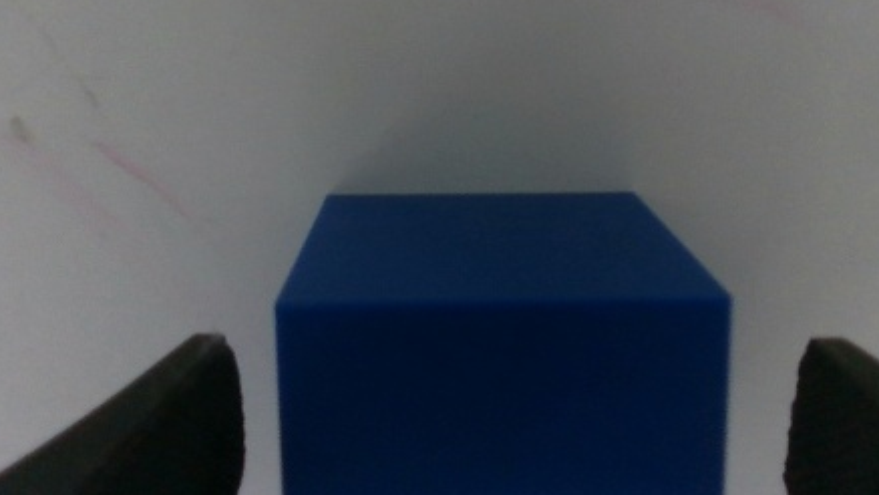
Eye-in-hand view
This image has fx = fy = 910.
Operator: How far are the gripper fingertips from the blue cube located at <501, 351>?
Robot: 0.8 inches
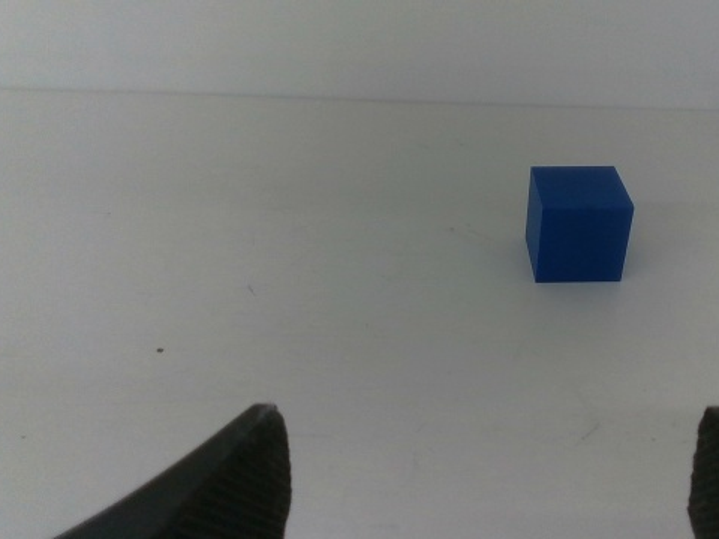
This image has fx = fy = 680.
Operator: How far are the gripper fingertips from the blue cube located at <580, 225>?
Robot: 10.7 inches
